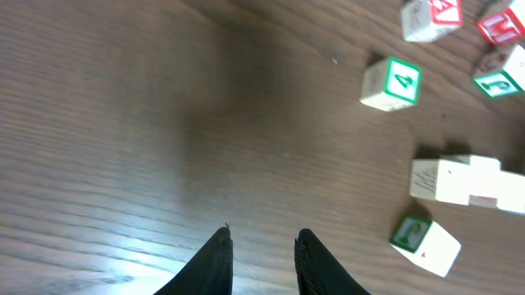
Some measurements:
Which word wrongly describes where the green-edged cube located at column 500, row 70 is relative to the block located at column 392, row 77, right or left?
left
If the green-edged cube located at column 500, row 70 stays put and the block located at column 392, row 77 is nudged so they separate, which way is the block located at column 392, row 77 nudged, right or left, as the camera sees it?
left
